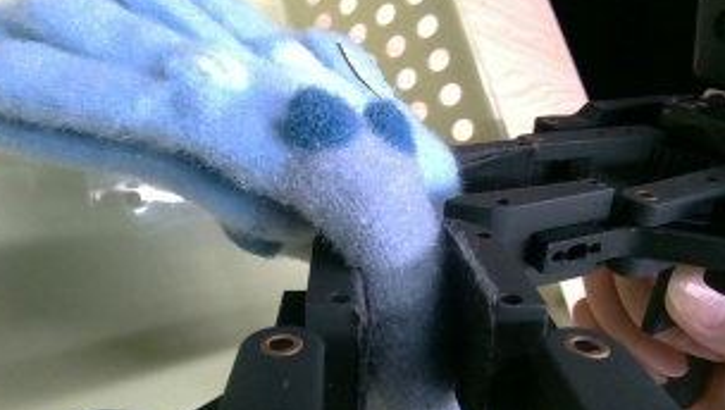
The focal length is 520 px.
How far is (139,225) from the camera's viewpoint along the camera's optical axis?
0.167 metres

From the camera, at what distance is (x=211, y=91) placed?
0.077 m

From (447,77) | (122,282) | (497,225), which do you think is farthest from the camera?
(447,77)

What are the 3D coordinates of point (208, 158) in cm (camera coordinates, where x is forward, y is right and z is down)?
(7.7, -2.3, -0.7)

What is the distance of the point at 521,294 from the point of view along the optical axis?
2.77 inches

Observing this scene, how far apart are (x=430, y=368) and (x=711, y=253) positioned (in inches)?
3.42

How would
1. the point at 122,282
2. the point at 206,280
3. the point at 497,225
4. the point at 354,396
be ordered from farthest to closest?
the point at 206,280
the point at 122,282
the point at 497,225
the point at 354,396

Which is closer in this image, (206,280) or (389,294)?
(389,294)

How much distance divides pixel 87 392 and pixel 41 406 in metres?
0.011

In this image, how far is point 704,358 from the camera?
17.2 centimetres

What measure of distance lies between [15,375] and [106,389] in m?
0.023

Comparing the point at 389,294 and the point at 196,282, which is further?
the point at 196,282

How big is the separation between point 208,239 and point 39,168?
2.23 inches

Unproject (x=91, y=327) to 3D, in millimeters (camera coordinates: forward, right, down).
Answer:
(146, -78, 35)

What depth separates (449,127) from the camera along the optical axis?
20.5 cm

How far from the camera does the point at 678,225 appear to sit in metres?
0.127

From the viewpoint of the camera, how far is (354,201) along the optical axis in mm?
75

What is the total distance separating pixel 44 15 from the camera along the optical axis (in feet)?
0.288

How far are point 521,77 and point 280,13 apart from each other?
0.310 metres

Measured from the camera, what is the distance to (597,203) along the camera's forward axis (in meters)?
0.127

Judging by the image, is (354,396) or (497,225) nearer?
(354,396)

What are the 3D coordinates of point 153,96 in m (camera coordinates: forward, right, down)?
(0.077, -0.031, -0.016)

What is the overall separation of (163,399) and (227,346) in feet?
0.091
